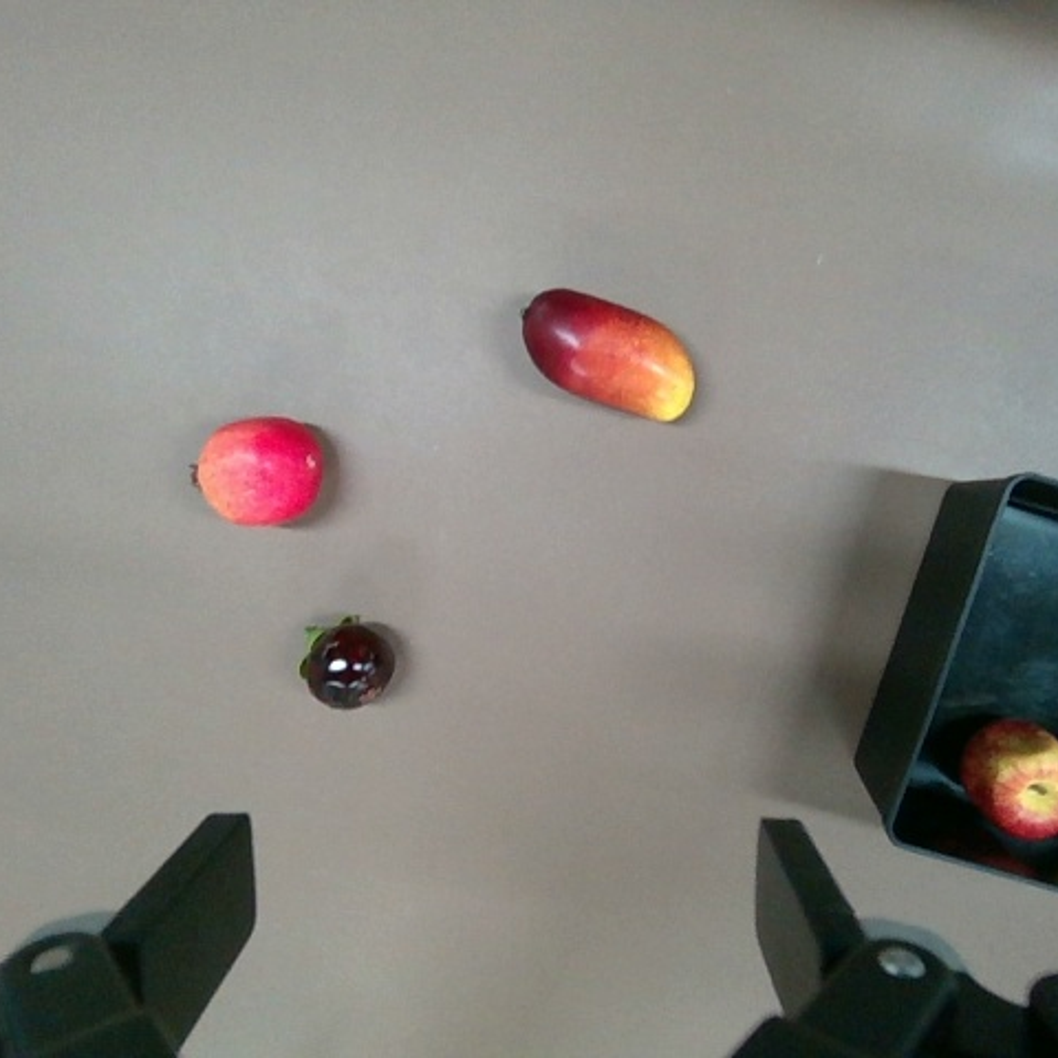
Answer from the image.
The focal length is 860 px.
Input: Please tell me the depth of the pinkish-red round fruit at (261,470) as seen from the camera. No need to be exact. Answer in a sentence.
Output: That's 21 inches.
Input: If you measured straight from the pinkish-red round fruit at (261,470) to the dark round fruit at (349,662) with a ruler, what would you get? No need to be exact. Tell me briefly.
Output: Close to 6 inches.
Input: How distant is the mango at (609,355) from the apple at (1021,776)? No need to be exact. Tell me briefly.
Output: About 15 inches apart.
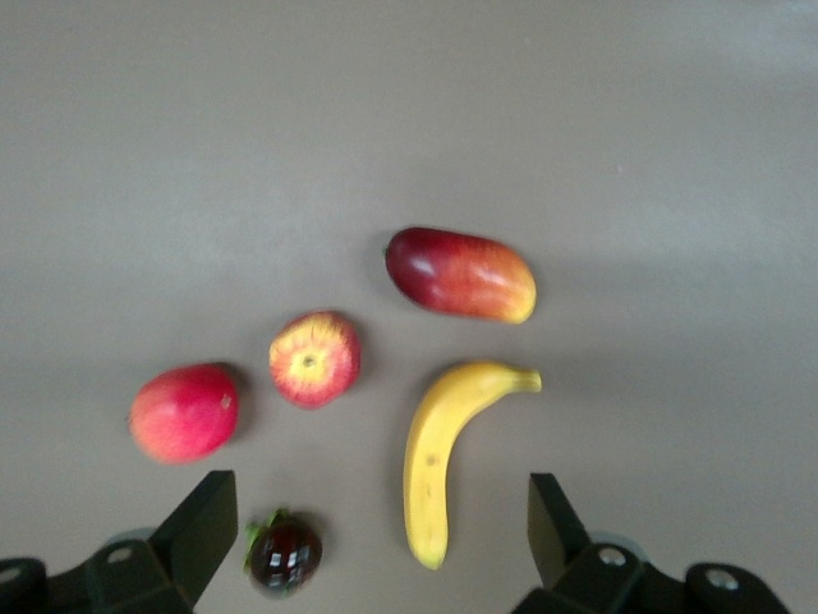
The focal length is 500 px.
Input: Please tell me the depth of the red-yellow mango at (460,271) as seen from the camera. No need to be exact. Answer in a sentence.
Output: That's 14 inches.
Input: If you measured straight from the pinkish-red round fruit at (185,412) to the yellow banana at (442,448) with a ruler, what would you get? No need to be exact. Tell me briefly.
Output: Close to 8 inches.
Input: How distant is the red-yellow mango at (460,271) from the dark glossy fruit at (284,553)? No need to be exact. Tell me briefly.
Output: About 11 inches apart.
